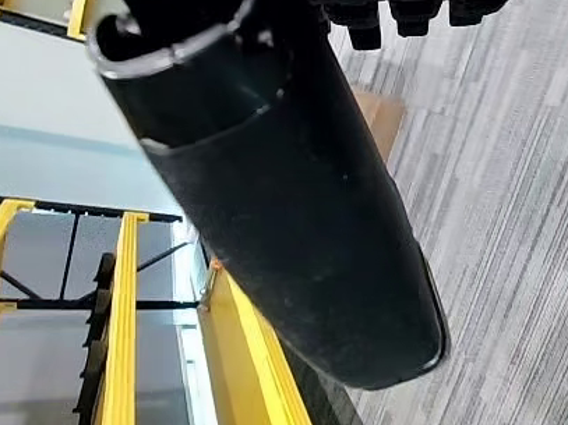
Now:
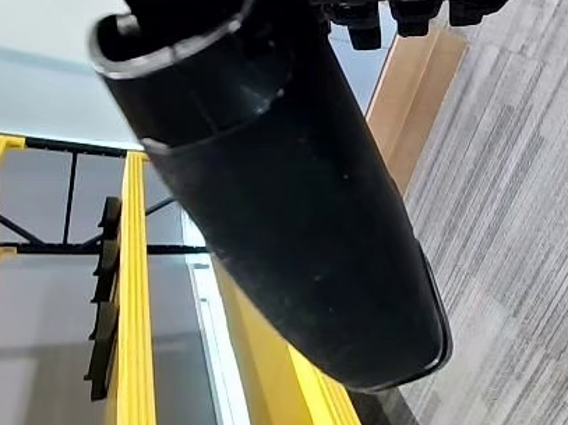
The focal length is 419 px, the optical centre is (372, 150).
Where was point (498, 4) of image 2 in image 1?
on the gripper
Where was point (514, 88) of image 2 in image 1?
[438, 140]
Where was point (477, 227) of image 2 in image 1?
hidden
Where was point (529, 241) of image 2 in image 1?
[451, 264]
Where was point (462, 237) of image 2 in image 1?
hidden
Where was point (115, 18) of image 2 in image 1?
on the gripper
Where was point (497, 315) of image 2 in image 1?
hidden
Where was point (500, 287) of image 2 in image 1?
hidden
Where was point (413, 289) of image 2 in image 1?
on the gripper
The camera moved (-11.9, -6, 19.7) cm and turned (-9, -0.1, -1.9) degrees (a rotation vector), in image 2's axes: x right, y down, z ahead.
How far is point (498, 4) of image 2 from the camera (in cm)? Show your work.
In image 1: it moves with the camera, so can't triangulate
Depth ~ 10.3 cm
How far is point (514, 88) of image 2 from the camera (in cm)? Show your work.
In image 1: (438, 140)
Lens distortion: small
With the camera's turn undone = (438, 140) rotated by (9, 0.1, 1.9) degrees = (441, 76)
Shift in x = 441 - 514 = -73 px
Pixels from centre = 441 - 372 = 69 px
Depth = (focal length * move right - pixels from centre * move ahead) / shift = (419 * (-11.9) - 69 * 19.7) / (-73) = (-4986.1 - 1359.3) / (-73) = -6345.4 / (-73) = 86.9 cm
